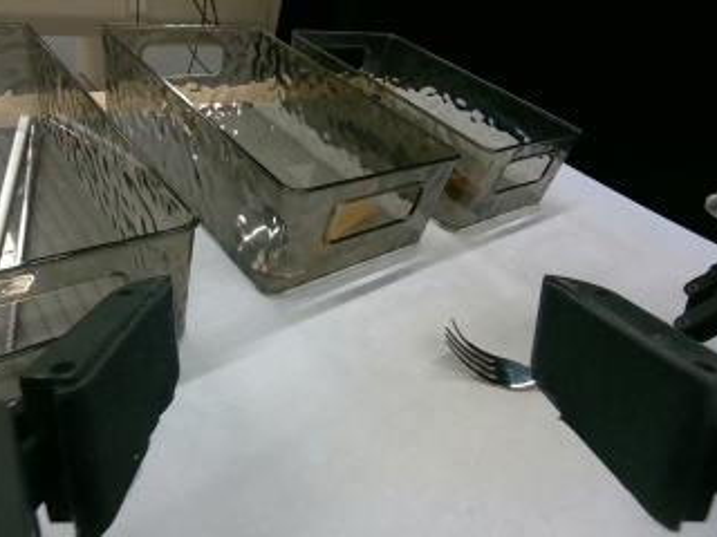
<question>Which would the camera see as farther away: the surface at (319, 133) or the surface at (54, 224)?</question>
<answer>the surface at (319, 133)</answer>
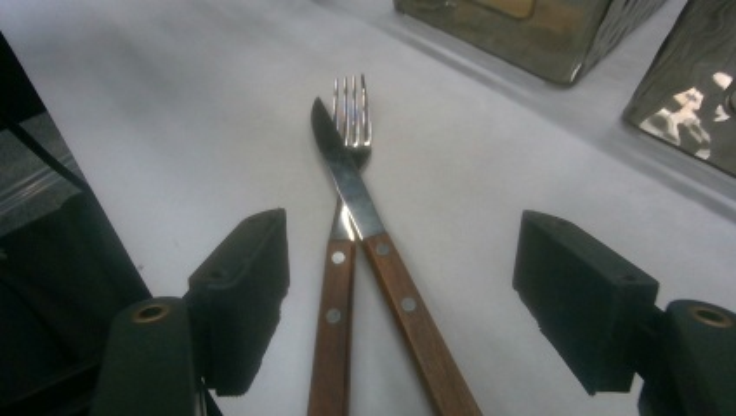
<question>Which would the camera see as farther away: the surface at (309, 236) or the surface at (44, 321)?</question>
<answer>the surface at (44, 321)</answer>
